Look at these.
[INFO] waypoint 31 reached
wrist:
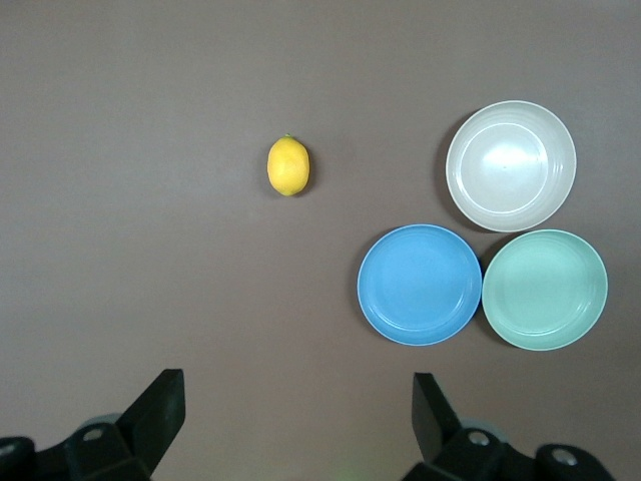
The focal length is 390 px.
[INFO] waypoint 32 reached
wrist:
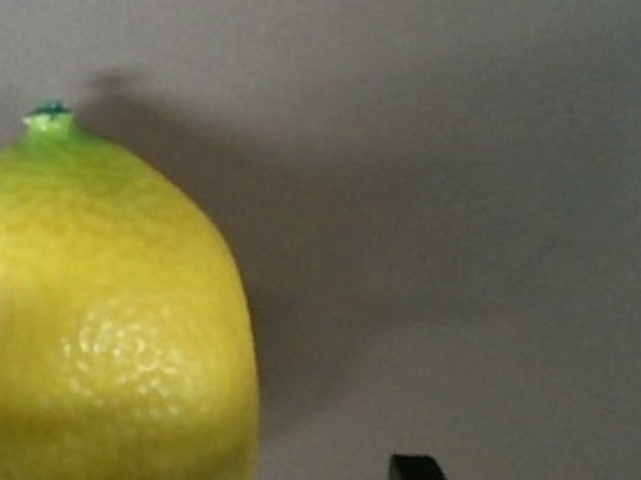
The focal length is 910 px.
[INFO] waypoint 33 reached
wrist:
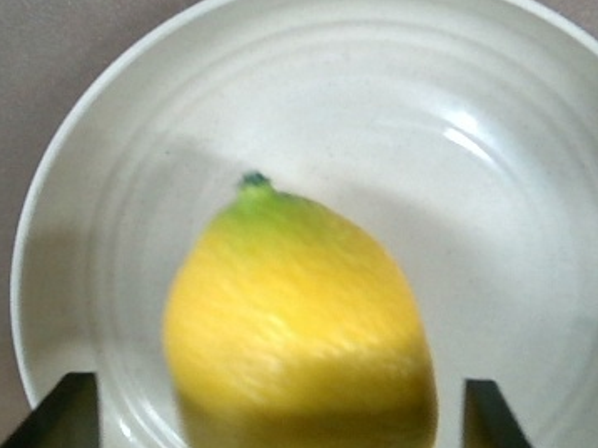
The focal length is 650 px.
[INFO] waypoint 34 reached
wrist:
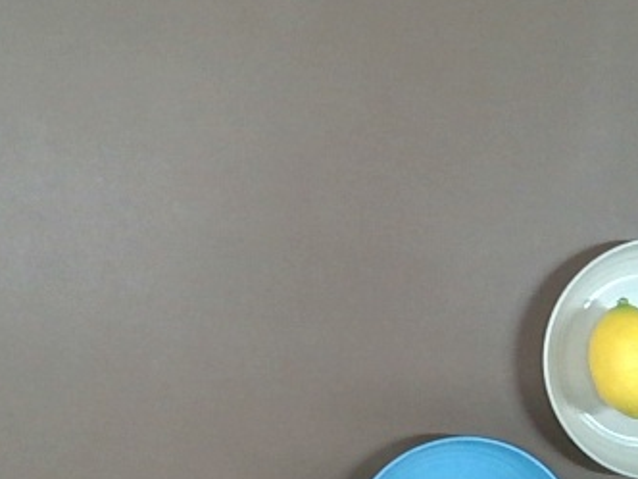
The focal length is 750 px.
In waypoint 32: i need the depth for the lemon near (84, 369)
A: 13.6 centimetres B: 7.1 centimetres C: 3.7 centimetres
A
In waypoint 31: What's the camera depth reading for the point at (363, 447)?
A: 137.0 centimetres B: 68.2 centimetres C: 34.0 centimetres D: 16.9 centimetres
B
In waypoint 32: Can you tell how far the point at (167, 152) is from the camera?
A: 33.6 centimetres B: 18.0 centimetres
B
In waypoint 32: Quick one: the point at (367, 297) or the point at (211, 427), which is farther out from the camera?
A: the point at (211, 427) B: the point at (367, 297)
B
